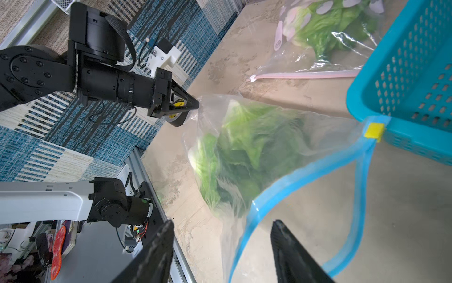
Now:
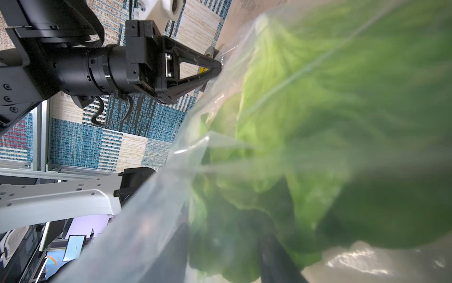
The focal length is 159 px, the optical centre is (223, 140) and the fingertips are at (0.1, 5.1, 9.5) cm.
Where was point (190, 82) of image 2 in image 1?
[181, 109]
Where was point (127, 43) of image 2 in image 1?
[156, 80]
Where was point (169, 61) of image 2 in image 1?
[171, 94]
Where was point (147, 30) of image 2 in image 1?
[169, 77]
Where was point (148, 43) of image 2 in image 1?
[167, 84]
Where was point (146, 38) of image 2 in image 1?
[168, 81]
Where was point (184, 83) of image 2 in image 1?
[178, 109]
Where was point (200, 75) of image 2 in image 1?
[187, 106]
